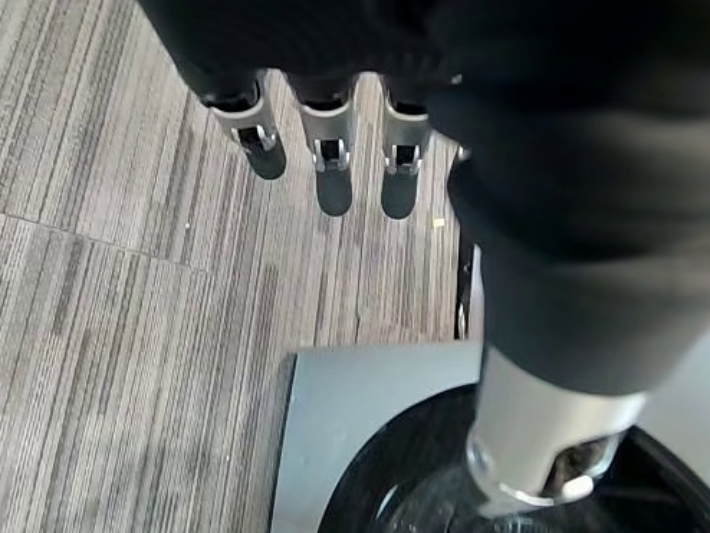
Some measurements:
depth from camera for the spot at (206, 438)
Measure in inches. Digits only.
24.6
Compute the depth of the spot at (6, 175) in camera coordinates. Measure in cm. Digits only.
51.8
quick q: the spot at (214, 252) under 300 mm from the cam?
No
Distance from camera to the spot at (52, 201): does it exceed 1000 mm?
No
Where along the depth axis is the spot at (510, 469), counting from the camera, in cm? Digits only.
8.6
